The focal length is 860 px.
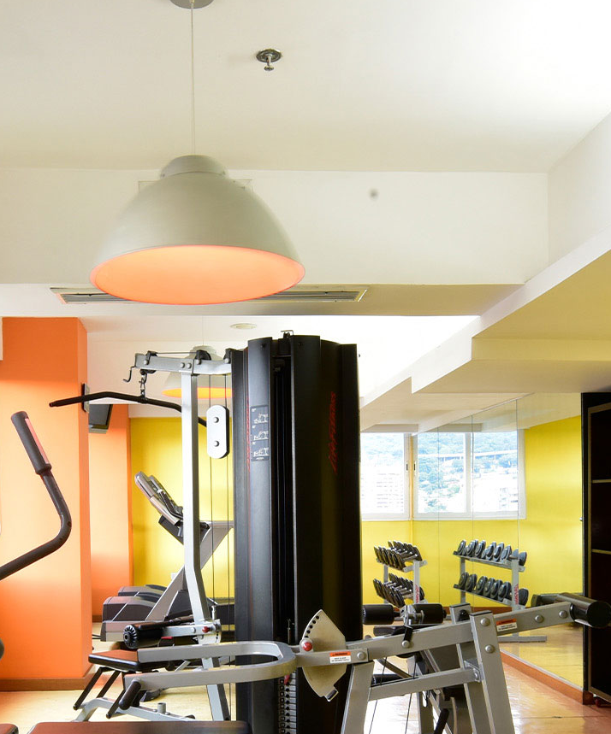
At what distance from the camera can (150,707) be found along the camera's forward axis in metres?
5.46

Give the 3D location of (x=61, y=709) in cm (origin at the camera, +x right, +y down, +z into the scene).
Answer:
(-163, 228, 534)

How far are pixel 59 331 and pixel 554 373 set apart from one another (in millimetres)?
3480

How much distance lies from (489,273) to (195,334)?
4273mm

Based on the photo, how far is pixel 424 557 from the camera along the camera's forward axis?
9.66 metres

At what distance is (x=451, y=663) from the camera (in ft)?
13.2

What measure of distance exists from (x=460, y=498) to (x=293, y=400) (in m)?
4.58

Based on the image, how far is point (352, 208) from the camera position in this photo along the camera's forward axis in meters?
4.19

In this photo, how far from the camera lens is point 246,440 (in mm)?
4232

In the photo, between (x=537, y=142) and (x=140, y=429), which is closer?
(x=537, y=142)

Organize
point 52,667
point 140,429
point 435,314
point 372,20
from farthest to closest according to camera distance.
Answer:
point 140,429 > point 52,667 > point 435,314 > point 372,20

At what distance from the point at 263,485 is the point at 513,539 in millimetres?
3553

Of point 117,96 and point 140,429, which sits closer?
point 117,96

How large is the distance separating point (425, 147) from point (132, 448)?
8.14m

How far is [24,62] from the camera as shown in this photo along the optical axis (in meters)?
3.19

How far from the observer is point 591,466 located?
6.12 meters

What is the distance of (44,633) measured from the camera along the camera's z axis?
597cm

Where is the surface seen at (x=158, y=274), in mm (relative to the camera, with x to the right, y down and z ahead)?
(-491, -296, 2899)

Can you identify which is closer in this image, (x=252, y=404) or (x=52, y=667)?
(x=252, y=404)

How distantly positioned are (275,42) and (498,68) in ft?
2.74

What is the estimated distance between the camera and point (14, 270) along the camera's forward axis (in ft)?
13.0

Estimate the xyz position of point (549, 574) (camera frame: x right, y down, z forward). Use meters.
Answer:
(1.82, 1.57, 6.42)

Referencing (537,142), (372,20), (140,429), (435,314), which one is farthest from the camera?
(140,429)
